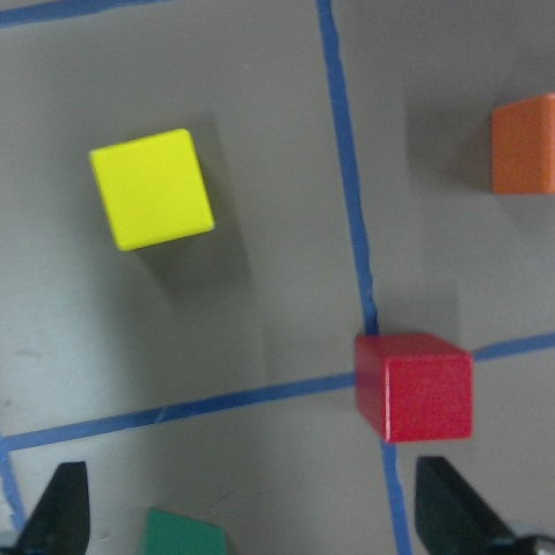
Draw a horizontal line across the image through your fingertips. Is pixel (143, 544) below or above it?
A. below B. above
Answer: A. below
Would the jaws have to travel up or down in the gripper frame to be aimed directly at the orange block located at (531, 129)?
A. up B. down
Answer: A. up
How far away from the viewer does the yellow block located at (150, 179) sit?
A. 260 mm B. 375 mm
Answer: A. 260 mm
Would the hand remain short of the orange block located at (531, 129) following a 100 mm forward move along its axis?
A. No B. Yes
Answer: B. Yes
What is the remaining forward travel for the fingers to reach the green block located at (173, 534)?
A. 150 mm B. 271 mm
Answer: A. 150 mm
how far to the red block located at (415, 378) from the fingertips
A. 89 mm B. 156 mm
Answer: B. 156 mm
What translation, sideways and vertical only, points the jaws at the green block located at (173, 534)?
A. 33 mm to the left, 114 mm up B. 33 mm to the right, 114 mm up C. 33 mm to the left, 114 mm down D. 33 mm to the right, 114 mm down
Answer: C. 33 mm to the left, 114 mm down
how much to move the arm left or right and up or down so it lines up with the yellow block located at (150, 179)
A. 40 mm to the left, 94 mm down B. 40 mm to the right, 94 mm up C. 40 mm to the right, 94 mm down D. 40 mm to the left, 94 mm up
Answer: D. 40 mm to the left, 94 mm up
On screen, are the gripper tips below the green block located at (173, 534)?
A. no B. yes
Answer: A. no
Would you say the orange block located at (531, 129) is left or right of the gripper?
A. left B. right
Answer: B. right
